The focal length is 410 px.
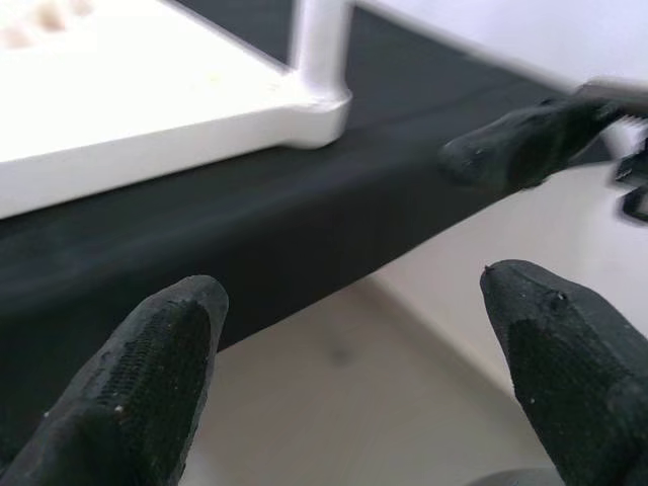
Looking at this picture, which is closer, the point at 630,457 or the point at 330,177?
the point at 630,457

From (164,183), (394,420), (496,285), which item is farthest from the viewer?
(394,420)

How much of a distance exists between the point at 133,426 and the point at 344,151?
0.27 meters

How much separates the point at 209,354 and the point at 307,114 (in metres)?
0.23

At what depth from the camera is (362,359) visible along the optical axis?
0.90 metres

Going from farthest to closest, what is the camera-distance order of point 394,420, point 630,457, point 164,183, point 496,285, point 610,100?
point 394,420
point 164,183
point 610,100
point 496,285
point 630,457

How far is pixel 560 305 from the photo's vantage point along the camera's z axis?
7.3 cm

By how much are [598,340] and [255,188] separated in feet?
0.73

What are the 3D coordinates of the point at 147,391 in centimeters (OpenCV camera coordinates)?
(-2.8, 2.3, 6.4)

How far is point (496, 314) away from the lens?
0.09 m

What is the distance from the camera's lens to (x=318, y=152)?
305mm

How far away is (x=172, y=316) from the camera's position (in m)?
0.07

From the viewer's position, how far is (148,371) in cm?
6.5

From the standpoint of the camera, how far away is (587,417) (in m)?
0.06

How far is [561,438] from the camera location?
7.0cm

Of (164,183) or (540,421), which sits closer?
(540,421)

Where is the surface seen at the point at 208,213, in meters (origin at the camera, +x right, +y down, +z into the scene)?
(-0.068, -0.018, 0.240)

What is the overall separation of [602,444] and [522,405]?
0.065ft

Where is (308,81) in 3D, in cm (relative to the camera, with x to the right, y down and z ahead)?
(-1.2, -12.3, 31.2)

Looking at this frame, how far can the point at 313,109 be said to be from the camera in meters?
0.29

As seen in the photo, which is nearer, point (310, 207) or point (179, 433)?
point (179, 433)

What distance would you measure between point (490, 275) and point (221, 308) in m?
0.06
